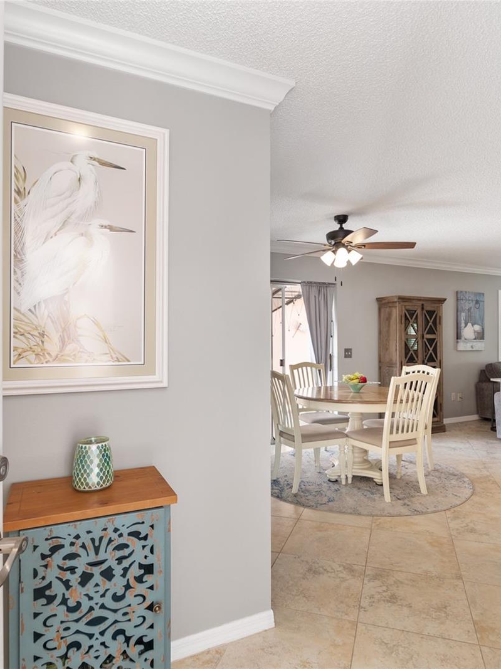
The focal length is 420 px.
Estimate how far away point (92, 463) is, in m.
1.364
